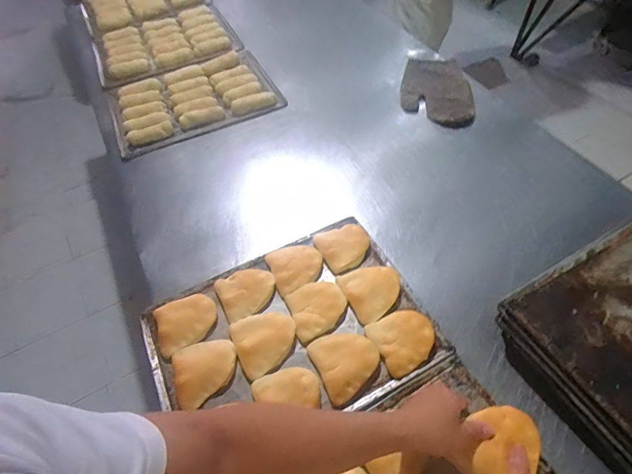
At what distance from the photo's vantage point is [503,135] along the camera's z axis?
0.887m

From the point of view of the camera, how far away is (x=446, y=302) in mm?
660

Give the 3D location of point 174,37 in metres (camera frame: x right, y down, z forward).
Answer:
(-0.486, -0.685, 1.274)

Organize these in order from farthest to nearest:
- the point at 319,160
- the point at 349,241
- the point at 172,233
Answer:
the point at 319,160 → the point at 172,233 → the point at 349,241

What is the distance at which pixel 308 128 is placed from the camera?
963 mm

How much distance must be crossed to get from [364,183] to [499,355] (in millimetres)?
442

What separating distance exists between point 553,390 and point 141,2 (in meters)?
1.806

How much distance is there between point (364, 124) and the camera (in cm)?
96.3

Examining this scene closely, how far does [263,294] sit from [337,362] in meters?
0.178

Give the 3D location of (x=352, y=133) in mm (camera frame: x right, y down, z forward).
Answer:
(91, -262, 939)

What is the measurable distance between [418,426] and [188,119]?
911 mm

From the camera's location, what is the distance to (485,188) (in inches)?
31.04

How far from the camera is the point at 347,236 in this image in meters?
0.727

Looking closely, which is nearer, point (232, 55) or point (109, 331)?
point (232, 55)

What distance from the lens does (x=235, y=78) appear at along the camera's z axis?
1080mm

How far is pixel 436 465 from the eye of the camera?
1.661ft

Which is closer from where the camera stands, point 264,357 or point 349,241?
point 264,357

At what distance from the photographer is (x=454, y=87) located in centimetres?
99.8

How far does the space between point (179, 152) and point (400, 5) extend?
1.300 meters

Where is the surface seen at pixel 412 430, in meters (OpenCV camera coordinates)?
(0.112, 0.224, 0.430)

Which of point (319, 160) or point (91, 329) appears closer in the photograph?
point (319, 160)

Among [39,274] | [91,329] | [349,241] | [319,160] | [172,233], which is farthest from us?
[39,274]

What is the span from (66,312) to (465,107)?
6.210 ft
